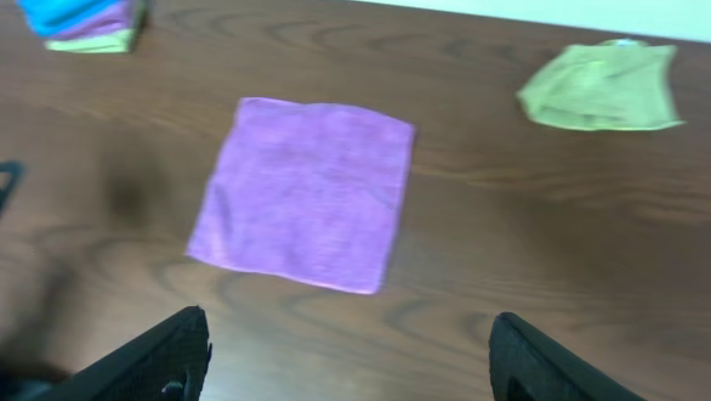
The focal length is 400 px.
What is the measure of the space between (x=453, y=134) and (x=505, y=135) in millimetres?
80

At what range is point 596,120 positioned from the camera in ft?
1.966

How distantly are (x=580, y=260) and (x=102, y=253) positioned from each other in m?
0.667

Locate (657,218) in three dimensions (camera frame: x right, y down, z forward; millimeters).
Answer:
(416, 24, 548)

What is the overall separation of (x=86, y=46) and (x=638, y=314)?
971mm

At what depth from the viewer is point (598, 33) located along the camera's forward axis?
2.252 feet

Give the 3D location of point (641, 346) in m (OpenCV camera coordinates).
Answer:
(0.347, 0.178, 0.482)

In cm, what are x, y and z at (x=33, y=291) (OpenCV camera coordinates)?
(-45.4, 12.8, 54.1)

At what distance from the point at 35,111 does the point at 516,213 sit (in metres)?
0.813

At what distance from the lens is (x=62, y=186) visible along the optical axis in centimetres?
60.6

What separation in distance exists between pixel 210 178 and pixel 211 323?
218 mm

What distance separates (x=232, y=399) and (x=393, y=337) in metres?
0.212

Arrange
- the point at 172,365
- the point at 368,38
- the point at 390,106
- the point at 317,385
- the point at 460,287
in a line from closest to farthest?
the point at 172,365 < the point at 317,385 < the point at 460,287 < the point at 390,106 < the point at 368,38

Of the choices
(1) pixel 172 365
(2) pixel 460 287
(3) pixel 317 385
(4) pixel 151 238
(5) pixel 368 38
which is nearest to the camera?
(1) pixel 172 365

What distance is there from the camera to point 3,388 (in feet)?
1.561

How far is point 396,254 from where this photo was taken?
541 mm

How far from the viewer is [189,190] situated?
1.951 ft

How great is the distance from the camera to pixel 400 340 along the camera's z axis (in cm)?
49.6

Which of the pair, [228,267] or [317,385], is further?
[228,267]

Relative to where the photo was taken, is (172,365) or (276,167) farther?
(276,167)

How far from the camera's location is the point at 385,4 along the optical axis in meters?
0.736

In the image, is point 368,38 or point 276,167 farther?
point 368,38

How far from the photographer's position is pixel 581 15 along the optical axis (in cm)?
69.0
